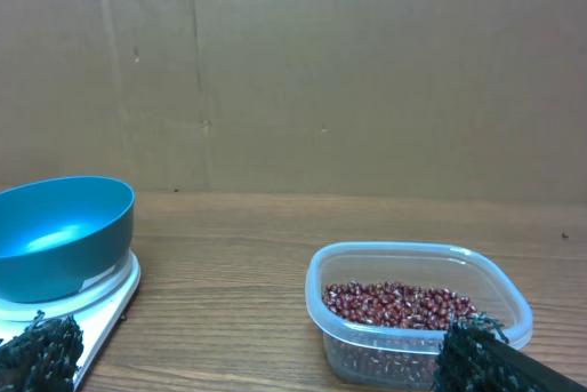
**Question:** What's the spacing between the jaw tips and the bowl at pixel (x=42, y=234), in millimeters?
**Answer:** 413mm

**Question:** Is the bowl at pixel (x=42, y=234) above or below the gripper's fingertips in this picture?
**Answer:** above

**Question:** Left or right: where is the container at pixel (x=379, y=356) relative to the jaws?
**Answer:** right

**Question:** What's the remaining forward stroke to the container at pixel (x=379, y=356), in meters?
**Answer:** 0.117m

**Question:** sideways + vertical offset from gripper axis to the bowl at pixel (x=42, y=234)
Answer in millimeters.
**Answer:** left by 255mm; down by 136mm

